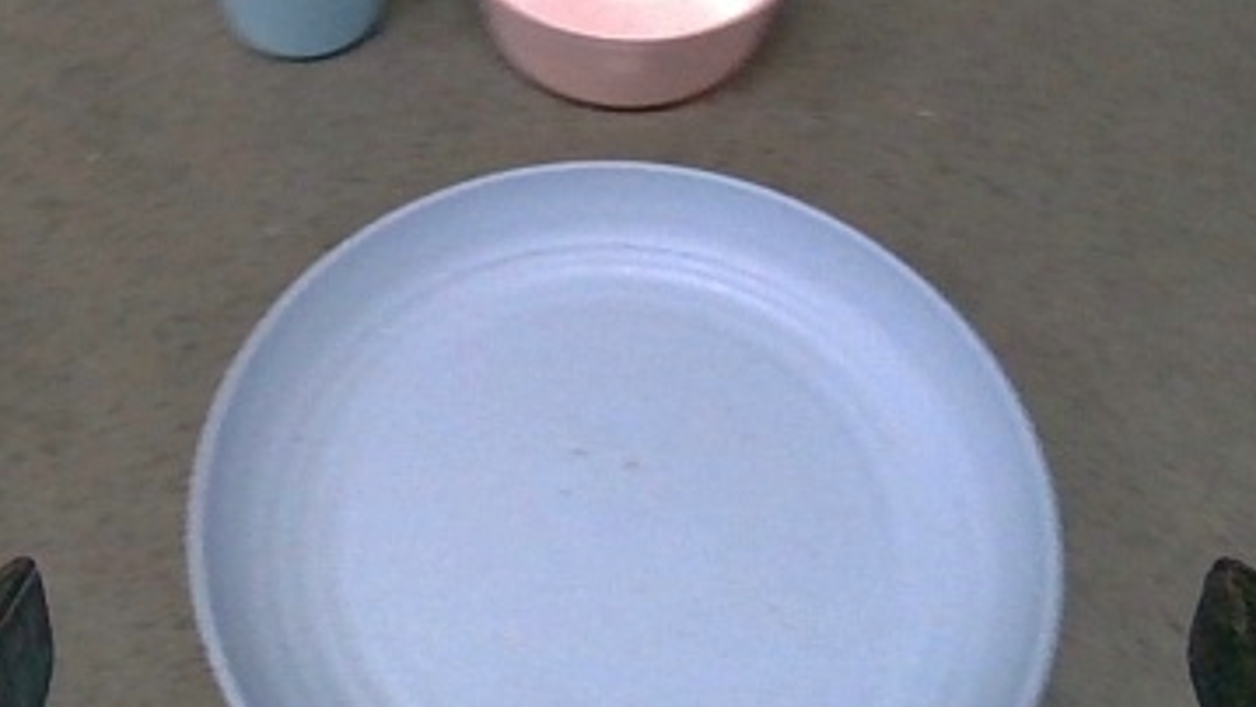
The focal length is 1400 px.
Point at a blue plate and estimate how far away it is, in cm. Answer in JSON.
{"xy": [624, 540], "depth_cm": 37.6}
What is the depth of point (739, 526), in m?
0.377
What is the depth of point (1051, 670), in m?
0.358
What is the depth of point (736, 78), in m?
0.495
